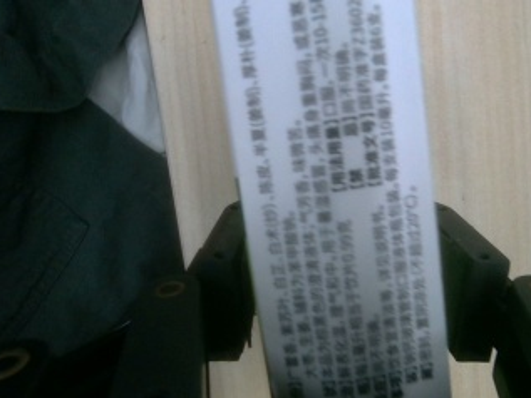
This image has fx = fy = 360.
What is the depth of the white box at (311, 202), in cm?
4.5
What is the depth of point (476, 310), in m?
0.074
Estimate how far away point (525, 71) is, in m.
0.137
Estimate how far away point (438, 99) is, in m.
0.139
